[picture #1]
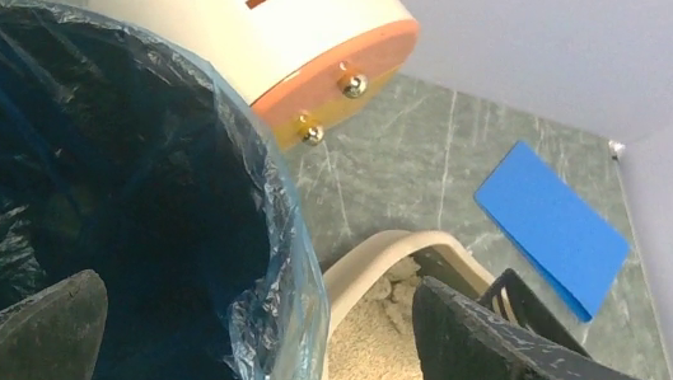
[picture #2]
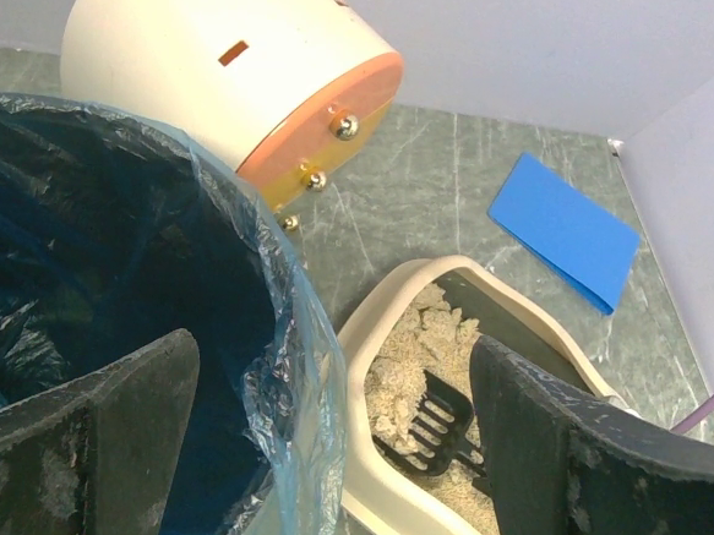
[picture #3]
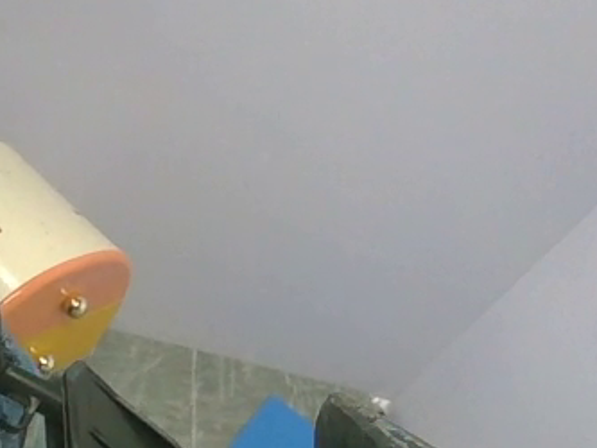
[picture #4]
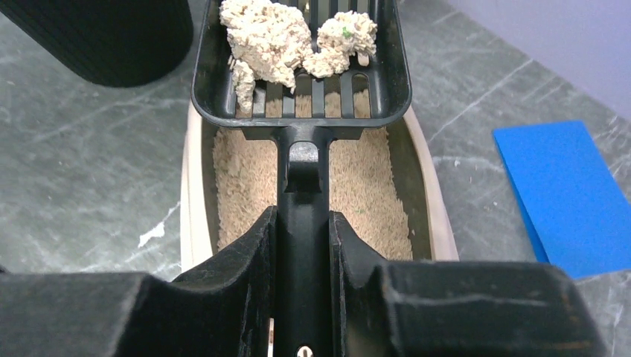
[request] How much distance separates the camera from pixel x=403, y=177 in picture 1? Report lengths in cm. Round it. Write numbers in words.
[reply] Seventy-one centimetres
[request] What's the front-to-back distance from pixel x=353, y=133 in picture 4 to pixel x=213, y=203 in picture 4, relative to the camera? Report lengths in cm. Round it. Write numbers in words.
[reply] Twenty-four centimetres
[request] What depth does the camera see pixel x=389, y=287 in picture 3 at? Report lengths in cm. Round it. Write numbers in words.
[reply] One hundred twelve centimetres
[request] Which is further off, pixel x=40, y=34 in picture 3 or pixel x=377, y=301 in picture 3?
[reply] Pixel x=377, y=301 in picture 3
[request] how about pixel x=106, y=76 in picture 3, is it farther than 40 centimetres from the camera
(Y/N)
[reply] Y
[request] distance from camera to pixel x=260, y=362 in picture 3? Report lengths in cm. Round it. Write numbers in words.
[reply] One hundred thirteen centimetres
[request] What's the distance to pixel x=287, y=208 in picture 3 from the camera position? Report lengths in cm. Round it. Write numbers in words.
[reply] Ninety-seven centimetres
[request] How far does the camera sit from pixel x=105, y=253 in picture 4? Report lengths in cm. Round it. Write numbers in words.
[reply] Thirty-seven centimetres
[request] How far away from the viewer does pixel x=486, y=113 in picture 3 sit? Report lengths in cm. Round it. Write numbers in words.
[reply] Ninety-seven centimetres
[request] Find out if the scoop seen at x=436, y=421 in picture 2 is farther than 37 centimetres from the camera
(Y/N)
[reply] Y
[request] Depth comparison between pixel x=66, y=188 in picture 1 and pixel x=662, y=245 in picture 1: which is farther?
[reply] Pixel x=662, y=245 in picture 1
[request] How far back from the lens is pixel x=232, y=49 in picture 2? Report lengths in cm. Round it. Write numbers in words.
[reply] Thirty-five centimetres
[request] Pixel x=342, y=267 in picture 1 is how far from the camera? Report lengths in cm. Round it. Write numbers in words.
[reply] Fifty-four centimetres
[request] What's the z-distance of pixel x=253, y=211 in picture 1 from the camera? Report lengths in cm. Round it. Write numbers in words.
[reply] Twenty-nine centimetres
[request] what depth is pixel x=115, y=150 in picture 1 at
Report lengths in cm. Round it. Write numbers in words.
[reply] Thirty-two centimetres
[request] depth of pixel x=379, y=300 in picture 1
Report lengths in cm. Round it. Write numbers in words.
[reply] Fifty-nine centimetres
